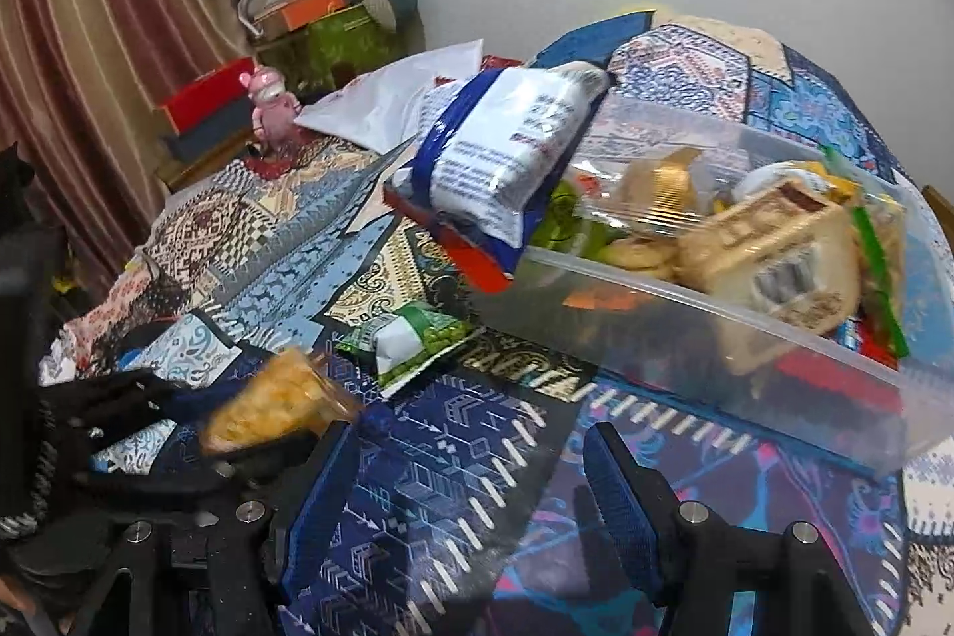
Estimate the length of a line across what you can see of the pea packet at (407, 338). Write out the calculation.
Actual size ≈ 3.1 cm
Opposite edges: (389, 313), (428, 366)
Size in pixels = √((428 - 389)² + (366 - 313)²) = 66 px
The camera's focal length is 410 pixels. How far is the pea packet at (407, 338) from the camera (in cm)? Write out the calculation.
Depth = focal length × actual size / size in pixels = 410 × 3.1 / 66 = 19.3 cm
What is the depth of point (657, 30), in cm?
37.8
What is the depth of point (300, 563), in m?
0.068
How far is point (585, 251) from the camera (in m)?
0.164
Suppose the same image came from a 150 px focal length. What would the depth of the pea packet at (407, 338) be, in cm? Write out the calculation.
Depth = focal length × actual size / size in pixels = 150 × 3.1 / 66 = 7.0 cm
